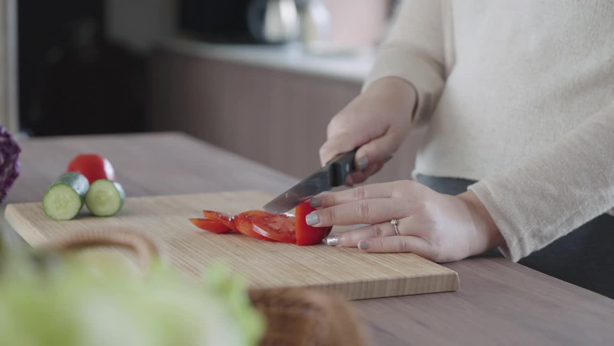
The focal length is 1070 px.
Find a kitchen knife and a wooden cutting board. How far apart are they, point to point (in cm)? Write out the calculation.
Kitchen knife: at (315, 183), depth ≈ 112.5 cm
Wooden cutting board: at (247, 249), depth ≈ 103.8 cm
Gap across the image ≈ 9.1 cm
Depth gap = 112.5 - 103.8 = 8.7 cm
Distance = √(gap across the image² + depth gap²) = √(9.1² + 8.7²) = 12.6 cm
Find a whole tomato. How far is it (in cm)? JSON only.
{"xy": [92, 166], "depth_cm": 125.0}
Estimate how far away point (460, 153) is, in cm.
128.5
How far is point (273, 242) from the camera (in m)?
1.063
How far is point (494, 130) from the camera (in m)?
1.240
